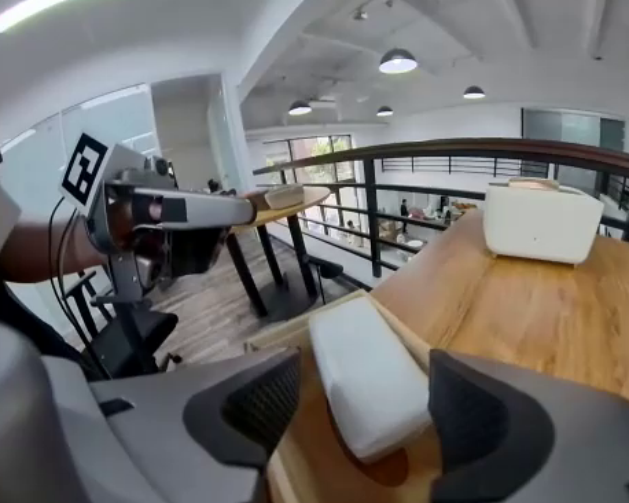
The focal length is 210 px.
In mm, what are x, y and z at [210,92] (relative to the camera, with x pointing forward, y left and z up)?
(2693, 1704, 2403)

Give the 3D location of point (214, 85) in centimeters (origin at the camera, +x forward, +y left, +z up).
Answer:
(244.6, 151.5, 230.5)

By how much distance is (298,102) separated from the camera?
418.3 centimetres

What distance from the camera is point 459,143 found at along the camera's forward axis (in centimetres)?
65.6

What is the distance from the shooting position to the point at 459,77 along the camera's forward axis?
11.854 feet

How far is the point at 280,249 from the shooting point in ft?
8.692

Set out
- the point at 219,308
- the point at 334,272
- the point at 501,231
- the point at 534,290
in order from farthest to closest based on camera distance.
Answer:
the point at 219,308, the point at 334,272, the point at 501,231, the point at 534,290

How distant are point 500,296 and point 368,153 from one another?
3.526 feet

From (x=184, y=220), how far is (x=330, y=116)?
6504 millimetres

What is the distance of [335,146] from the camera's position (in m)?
6.334

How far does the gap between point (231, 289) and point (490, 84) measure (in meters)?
6.827

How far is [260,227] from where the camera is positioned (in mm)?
1651

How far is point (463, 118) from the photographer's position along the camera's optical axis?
4.206 meters

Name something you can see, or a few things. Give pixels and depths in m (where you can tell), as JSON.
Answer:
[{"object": "tissue pack", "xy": [357, 364], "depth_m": 0.122}, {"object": "tray", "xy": [294, 495]}]

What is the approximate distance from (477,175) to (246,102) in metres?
6.648

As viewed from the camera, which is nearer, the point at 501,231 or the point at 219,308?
the point at 501,231

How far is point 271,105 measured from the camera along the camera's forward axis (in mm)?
5068

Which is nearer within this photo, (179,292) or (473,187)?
(179,292)
